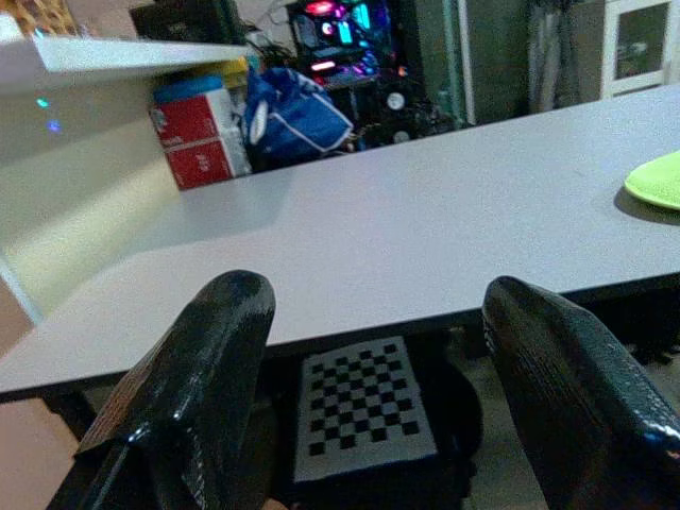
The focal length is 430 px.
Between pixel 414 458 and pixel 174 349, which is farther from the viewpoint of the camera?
pixel 414 458

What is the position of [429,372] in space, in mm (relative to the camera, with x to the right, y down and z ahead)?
(191, 266, 978)

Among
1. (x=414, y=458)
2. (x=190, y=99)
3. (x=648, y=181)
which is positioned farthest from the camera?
(x=190, y=99)

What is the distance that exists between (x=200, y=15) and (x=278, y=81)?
0.891ft

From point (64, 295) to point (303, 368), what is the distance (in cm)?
57.8

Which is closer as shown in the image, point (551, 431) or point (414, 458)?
point (551, 431)

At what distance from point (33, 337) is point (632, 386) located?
23.67 inches

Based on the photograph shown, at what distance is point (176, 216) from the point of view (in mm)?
832

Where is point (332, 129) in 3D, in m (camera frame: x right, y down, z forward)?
(-0.031, -0.306, 1.059)

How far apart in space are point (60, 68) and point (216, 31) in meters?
0.731

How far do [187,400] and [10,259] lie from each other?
0.647m

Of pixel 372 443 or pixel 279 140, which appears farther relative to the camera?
pixel 279 140

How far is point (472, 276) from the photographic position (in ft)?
1.305

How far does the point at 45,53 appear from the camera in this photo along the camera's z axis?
17.46 inches

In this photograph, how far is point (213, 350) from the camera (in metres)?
0.069

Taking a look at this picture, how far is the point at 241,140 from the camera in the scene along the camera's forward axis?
1049 millimetres

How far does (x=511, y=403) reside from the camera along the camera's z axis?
8.9 centimetres

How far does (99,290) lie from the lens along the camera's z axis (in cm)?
58.1

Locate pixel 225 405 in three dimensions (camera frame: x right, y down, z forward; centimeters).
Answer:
(-2.0, 2.5, 7.1)

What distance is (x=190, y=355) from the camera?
2.66 inches

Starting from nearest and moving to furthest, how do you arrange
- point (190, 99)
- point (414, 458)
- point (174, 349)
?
point (174, 349), point (414, 458), point (190, 99)

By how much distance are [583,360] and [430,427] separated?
82.6cm

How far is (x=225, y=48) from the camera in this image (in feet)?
3.385
